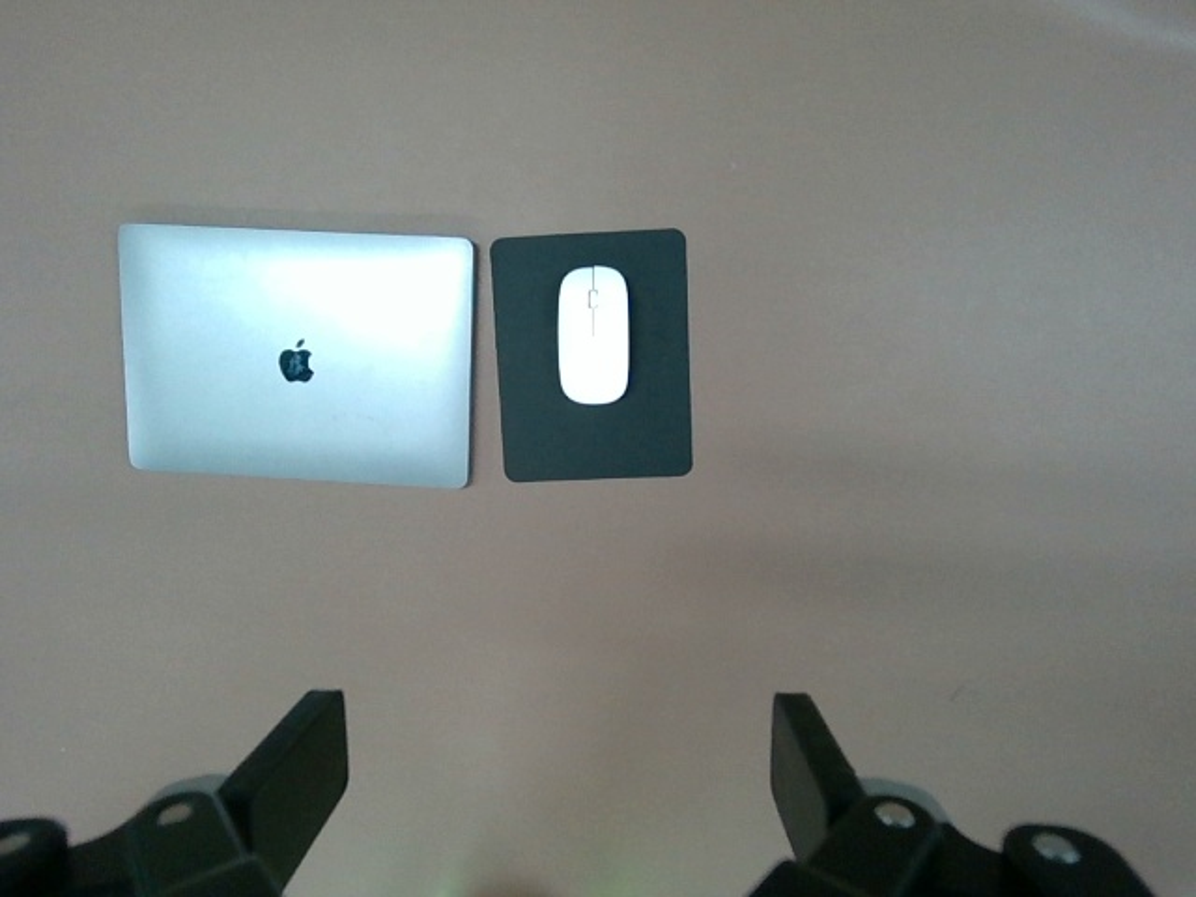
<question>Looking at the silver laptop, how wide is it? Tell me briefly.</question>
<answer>Somewhere near 20.9cm.</answer>
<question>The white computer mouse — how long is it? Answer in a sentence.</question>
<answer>My estimate is 11.4cm.</answer>
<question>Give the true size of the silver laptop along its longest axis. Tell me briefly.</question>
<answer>About 30.3cm.</answer>
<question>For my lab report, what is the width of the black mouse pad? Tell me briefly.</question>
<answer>The black mouse pad: about 16.4cm.</answer>
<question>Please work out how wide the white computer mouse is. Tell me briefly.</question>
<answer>The white computer mouse: about 5.7cm.</answer>
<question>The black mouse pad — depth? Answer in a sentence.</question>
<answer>I'd estimate 63.0cm.</answer>
